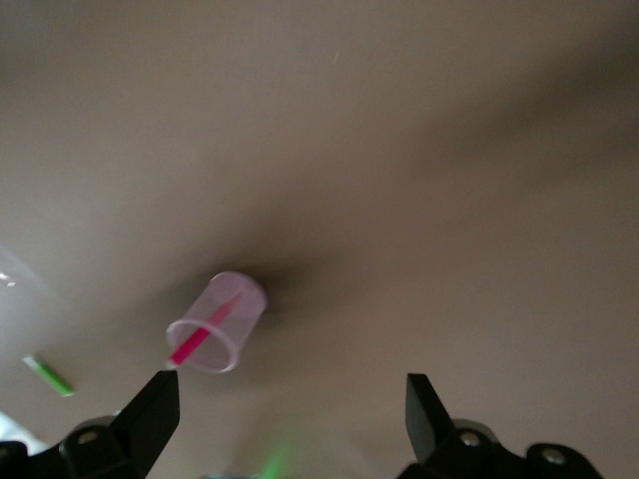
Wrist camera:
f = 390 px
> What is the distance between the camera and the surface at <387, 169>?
The camera is 371 millimeters from the surface at <387, 169>.
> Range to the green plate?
I'd need a view that shows the green plate, and this one doesn't.
